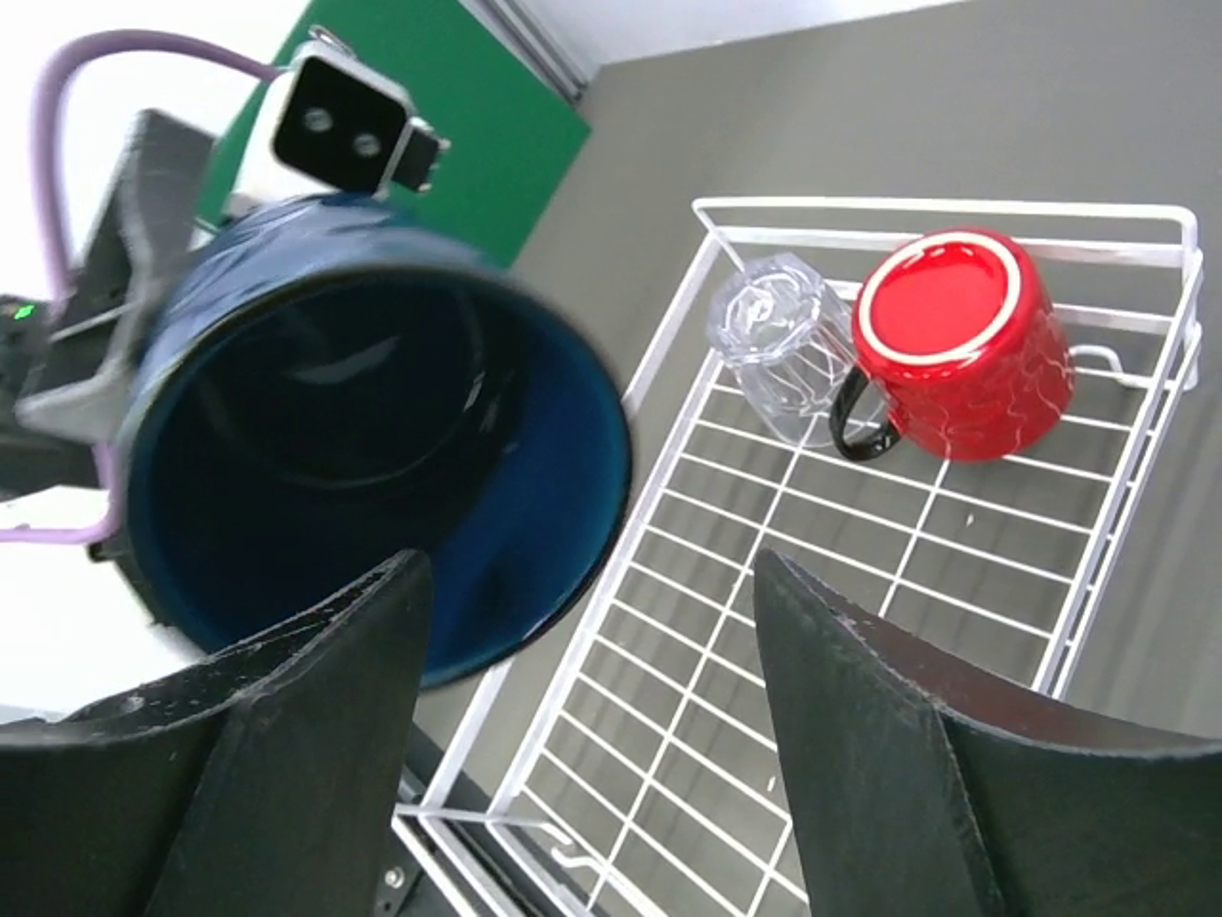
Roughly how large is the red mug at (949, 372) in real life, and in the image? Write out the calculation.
Physical span ≈ 11.5 cm
Edge pixels: (948, 232), (951, 457)
Span in pixels = sqrt((951 - 948)^2 + (457 - 232)^2) = 225 px
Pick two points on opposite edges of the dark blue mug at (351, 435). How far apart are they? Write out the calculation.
Physical span ≈ 8.5 cm
Edge pixels: (134, 399), (629, 482)
Span in pixels = sqrt((629 - 134)^2 + (482 - 399)^2) = 502 px
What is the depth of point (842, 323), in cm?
39.4
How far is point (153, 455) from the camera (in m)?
0.116
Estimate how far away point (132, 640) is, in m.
0.765
